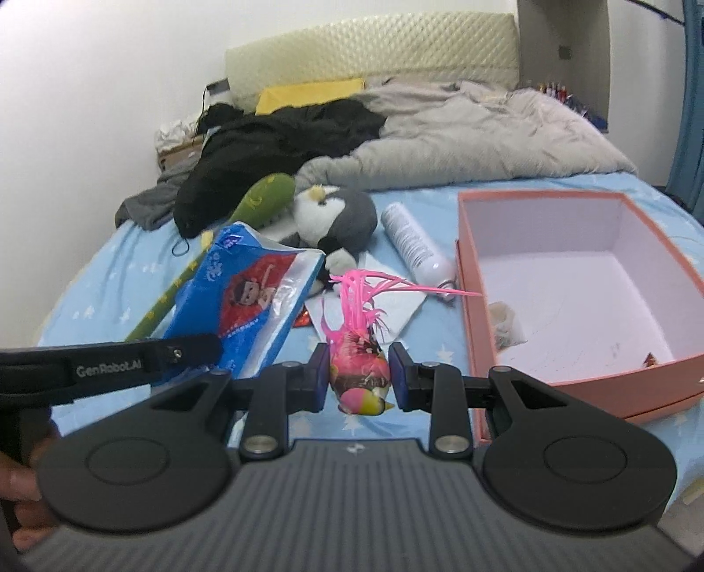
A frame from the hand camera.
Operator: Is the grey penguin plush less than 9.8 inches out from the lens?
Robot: no
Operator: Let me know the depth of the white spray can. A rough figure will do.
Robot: In camera coordinates, the white spray can has a depth of 19 inches.
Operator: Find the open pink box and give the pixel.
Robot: <572, 286>
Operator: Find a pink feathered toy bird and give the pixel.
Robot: <359, 365>
